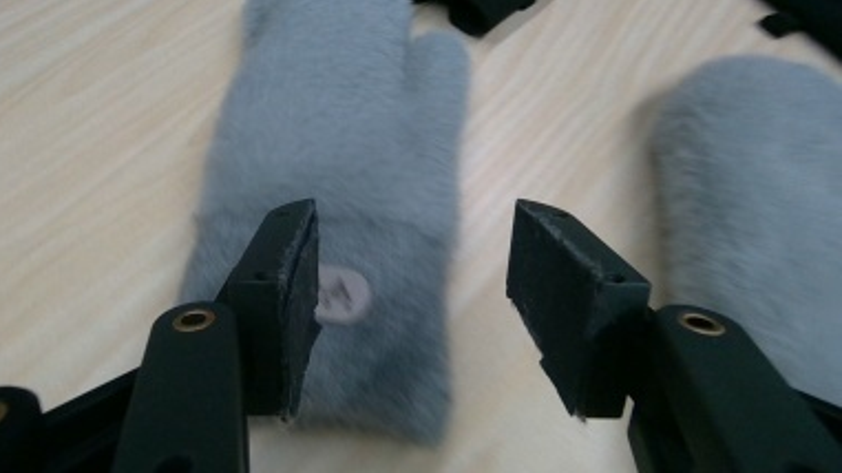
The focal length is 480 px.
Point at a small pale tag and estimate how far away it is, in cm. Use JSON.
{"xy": [343, 297], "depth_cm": 13.8}
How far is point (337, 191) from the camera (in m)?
0.158
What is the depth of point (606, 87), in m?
0.222
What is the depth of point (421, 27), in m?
0.243
